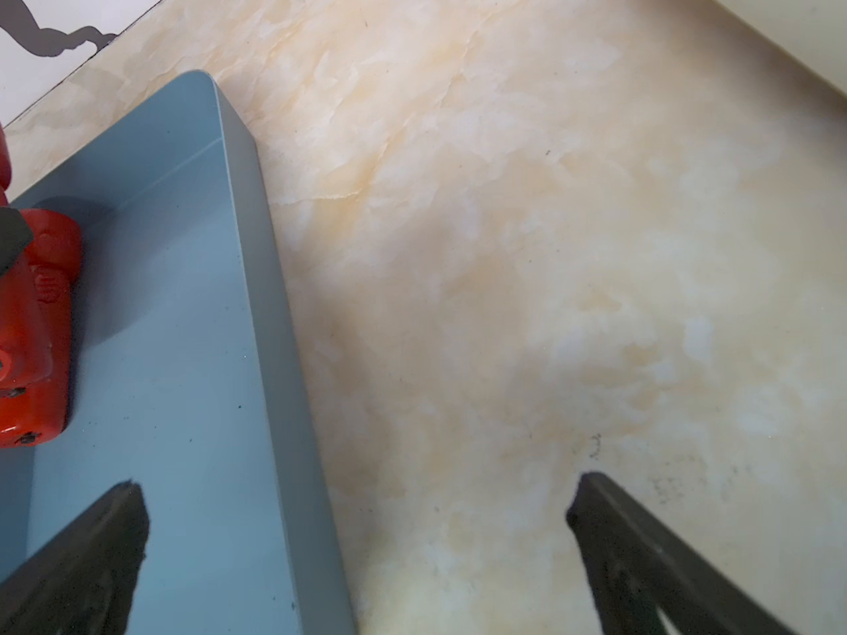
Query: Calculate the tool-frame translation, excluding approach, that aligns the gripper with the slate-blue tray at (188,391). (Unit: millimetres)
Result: left: 85, down: 63
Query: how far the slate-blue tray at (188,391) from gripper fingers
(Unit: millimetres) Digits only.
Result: 146
